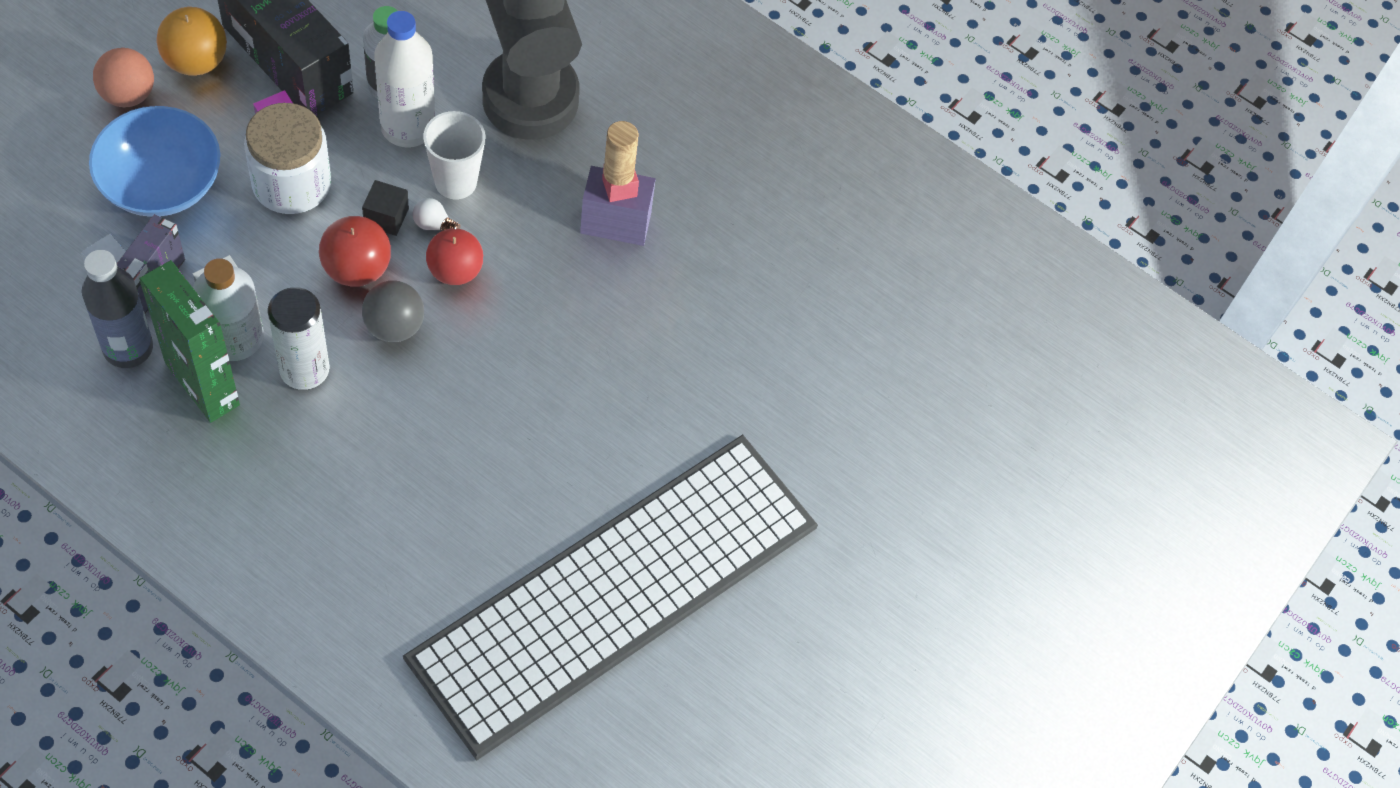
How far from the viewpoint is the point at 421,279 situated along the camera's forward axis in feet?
7.276

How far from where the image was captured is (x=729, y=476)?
212.1cm

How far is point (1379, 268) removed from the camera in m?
3.484

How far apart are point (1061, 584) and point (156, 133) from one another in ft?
3.673

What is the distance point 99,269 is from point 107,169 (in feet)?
0.885

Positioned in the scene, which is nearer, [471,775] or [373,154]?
[471,775]

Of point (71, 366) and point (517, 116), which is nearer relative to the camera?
point (71, 366)

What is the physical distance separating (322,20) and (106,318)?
17.38 inches

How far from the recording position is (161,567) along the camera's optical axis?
6.673 feet

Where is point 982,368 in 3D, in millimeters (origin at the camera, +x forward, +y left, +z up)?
(2230, -315, 28)

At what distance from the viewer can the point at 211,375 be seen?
2037 millimetres

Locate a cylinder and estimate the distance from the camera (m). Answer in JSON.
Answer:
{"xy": [620, 153], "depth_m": 2.122}

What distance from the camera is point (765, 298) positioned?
2.247 metres

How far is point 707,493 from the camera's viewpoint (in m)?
2.110

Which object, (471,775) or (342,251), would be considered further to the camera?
(342,251)

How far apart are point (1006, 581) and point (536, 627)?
1.636ft

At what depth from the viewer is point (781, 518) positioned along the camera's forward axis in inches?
82.96

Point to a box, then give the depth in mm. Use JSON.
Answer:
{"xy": [190, 340], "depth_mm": 1958}

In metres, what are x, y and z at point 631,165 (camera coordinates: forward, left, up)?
(2.150, 0.074, 0.246)
